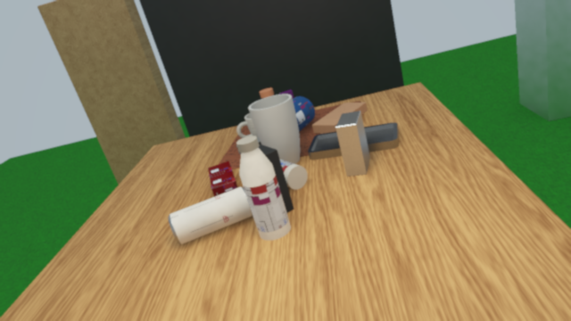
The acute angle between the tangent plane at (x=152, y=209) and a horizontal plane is 0 degrees.
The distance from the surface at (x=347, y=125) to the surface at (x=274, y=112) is 159 millimetres.
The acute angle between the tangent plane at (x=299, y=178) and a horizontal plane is 90 degrees.
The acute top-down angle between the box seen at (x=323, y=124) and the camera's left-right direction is 51 degrees.
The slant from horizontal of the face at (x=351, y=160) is 90 degrees.
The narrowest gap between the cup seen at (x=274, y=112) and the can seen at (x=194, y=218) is 144 millimetres.
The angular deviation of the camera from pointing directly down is 68 degrees.
